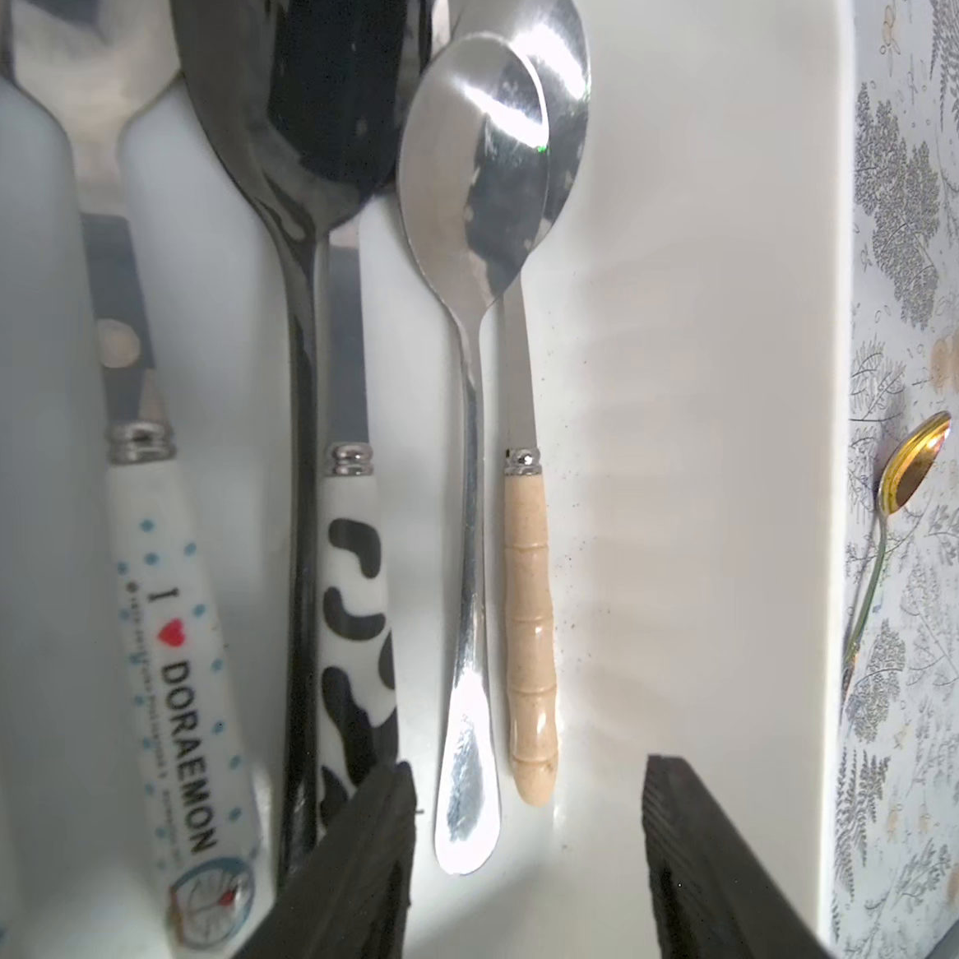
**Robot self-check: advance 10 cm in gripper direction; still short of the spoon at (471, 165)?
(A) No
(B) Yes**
(A)

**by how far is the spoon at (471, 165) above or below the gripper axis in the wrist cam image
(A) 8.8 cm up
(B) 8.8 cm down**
(A)

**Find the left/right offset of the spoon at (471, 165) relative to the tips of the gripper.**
1.0 cm to the left

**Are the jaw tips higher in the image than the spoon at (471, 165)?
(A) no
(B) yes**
(A)

